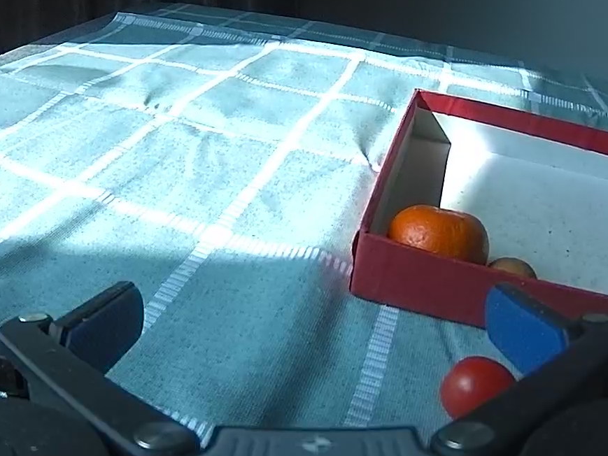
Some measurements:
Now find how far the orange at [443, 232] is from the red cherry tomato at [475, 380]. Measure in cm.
6.7
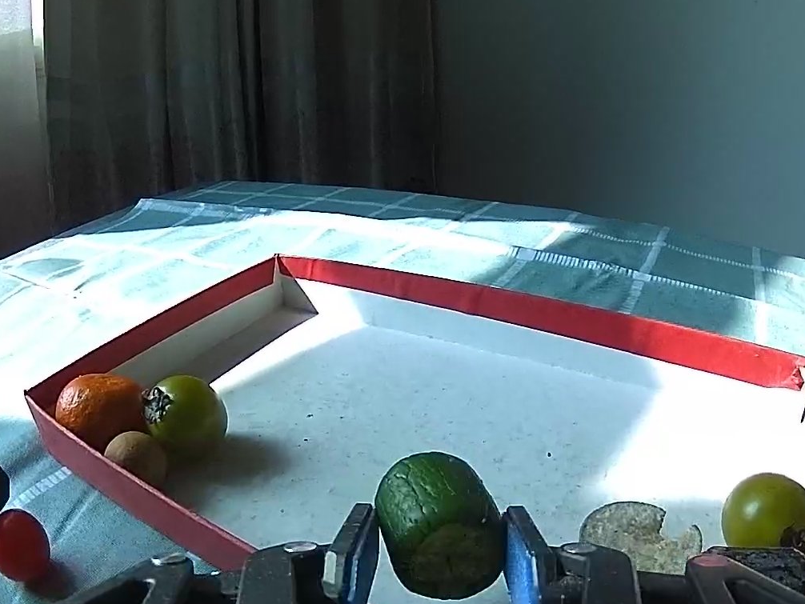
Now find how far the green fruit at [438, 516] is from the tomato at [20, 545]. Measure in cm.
15.9
